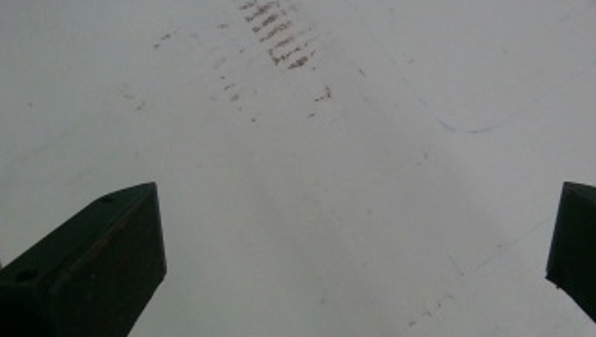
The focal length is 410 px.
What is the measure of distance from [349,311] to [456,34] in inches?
8.80

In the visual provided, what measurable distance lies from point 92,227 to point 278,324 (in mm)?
200

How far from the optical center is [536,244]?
0.262 m

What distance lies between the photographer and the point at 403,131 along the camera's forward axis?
0.289 m

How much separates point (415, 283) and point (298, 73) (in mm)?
169

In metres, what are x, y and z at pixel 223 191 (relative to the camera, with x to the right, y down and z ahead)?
(-0.050, 0.016, 0.279)

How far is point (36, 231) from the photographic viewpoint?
0.274 meters

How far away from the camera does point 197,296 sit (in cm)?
25.8

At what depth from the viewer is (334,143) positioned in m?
0.288

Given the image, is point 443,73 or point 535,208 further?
point 443,73

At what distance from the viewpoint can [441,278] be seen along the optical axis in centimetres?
25.7

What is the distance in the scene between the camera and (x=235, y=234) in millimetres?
269

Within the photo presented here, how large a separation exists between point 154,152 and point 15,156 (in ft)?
0.317

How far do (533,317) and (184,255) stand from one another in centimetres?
22.6

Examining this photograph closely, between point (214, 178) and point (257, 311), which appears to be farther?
point (214, 178)

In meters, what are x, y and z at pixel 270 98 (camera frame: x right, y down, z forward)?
(-0.019, -0.051, 0.299)

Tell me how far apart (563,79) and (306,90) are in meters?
0.195

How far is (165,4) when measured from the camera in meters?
0.327

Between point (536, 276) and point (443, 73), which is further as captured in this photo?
point (443, 73)

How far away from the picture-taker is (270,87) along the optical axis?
0.992 feet

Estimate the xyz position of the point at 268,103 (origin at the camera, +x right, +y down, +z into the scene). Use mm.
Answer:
(-21, -47, 298)
